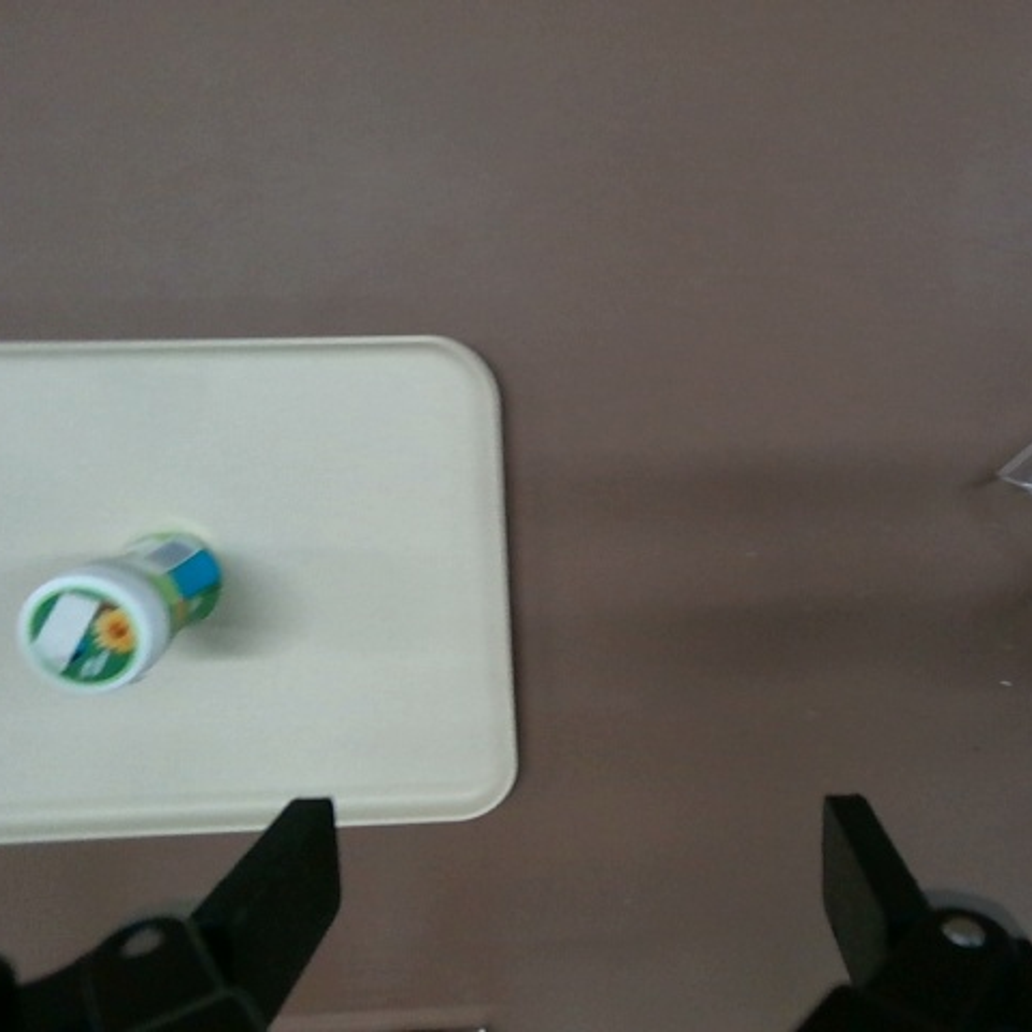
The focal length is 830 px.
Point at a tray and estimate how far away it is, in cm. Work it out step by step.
Location: (345, 495)
Opposite edges: (220, 342), (228, 830)
Apparent size = sqrt((228 - 220)^2 + (830 - 342)^2) = 488 px
Actual size: about 27.2 cm
Distance from the camera = focal length * actual size / apparent size = 830 * 27.2 / 488 = 46.3 cm
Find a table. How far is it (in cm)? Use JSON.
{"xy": [757, 431], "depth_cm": 44.1}
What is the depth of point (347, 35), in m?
0.384
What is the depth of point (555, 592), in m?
0.454
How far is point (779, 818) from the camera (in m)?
0.498
